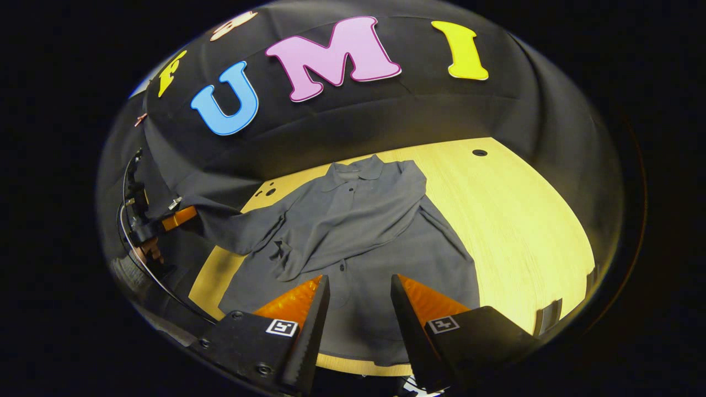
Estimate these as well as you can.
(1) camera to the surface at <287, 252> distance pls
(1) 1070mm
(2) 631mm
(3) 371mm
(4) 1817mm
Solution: 3
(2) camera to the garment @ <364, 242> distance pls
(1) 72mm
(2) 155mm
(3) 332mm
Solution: 3
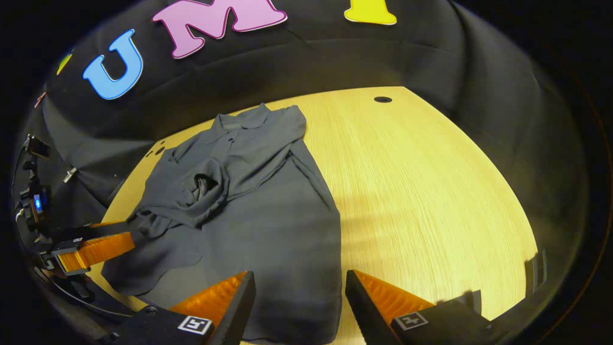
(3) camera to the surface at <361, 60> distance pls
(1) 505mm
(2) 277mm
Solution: 1
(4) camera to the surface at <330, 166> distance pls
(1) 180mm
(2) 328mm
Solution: 2
